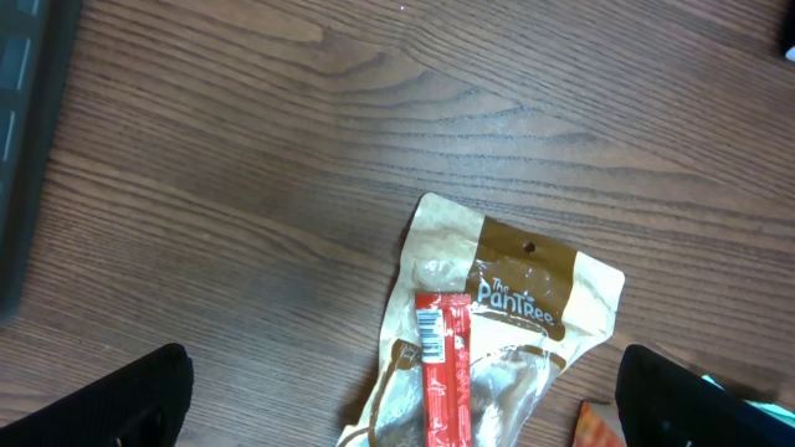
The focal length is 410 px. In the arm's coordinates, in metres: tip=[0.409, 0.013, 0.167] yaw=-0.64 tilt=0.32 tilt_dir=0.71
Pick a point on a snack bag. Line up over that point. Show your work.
Snack bag: at (542, 289)
Where the gripper would land: (378, 240)
Offset right in the picture: about 0.104 m
Offset up in the picture: about -0.030 m
Picture right, in the arm's axes = (cos(yaw), sin(yaw)) = (cos(-0.64), sin(-0.64)) = (0.802, -0.597)
Picture up, in the arm's axes = (-sin(yaw), cos(yaw)) = (0.597, 0.802)
Move = offset right * picture right + offset up * picture up = 0.104 * (0.802, -0.597) + (-0.030) * (0.597, 0.802) = (0.065, -0.086) m
Goal = tip + move = (0.409, 0.013) + (0.065, -0.086) = (0.474, -0.073) m
Distance to move = sqrt(0.065^2 + (-0.086)^2) = 0.108 m
Lined up before moving (within 0.02 m)? 0.108 >= 0.02, so no
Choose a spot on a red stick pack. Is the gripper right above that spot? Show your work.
Red stick pack: at (442, 308)
Where the gripper would land: (378, 240)
Offset right in the picture: about 0.039 m
Offset up in the picture: about -0.037 m
Picture right, in the arm's axes = (cos(yaw), sin(yaw)) = (cos(-0.64), sin(-0.64)) = (0.802, -0.597)
Picture up, in the arm's axes = (-sin(yaw), cos(yaw)) = (0.597, 0.802)
Move = offset right * picture right + offset up * picture up = 0.039 * (0.802, -0.597) + (-0.037) * (0.597, 0.802) = (0.009, -0.053) m
Goal = tip + move = (0.409, 0.013) + (0.009, -0.053) = (0.418, -0.040) m
Distance to move = sqrt(0.009^2 + (-0.053)^2) = 0.054 m
Lined up (within 0.02 m)? 0.054 >= 0.02, so no
